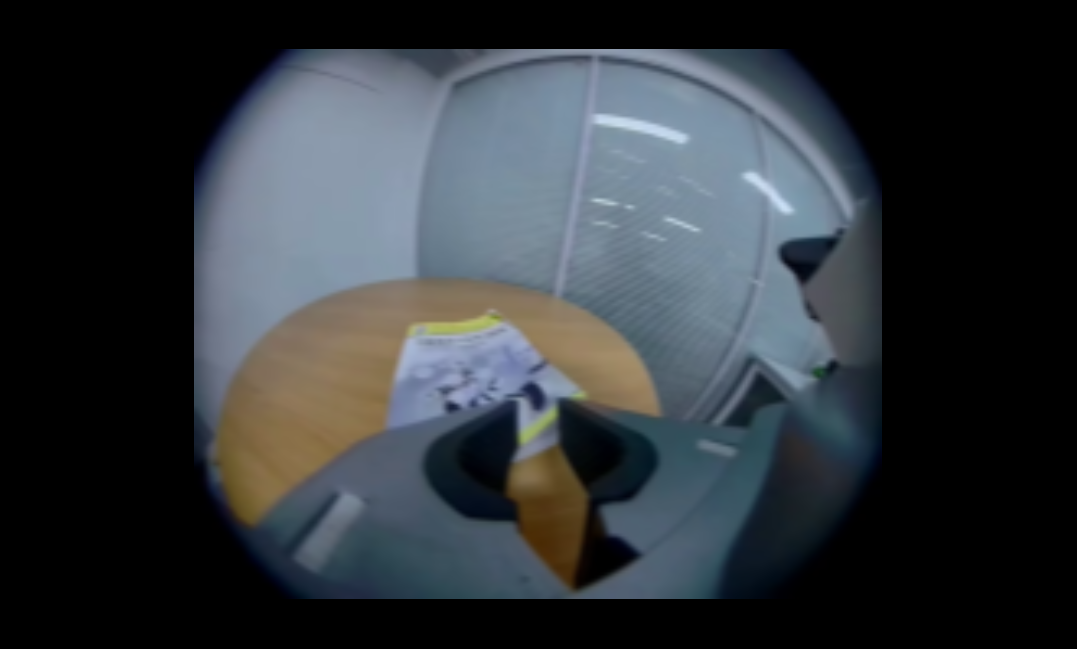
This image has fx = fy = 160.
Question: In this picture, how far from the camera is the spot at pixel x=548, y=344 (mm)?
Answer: 314

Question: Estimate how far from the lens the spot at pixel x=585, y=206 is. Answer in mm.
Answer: 649

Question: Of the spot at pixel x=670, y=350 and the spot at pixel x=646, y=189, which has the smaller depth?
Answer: spot at pixel x=646, y=189

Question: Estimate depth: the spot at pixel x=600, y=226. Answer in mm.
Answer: 664

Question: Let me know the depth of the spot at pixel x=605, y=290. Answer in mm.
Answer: 754

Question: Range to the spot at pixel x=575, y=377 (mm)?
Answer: 239

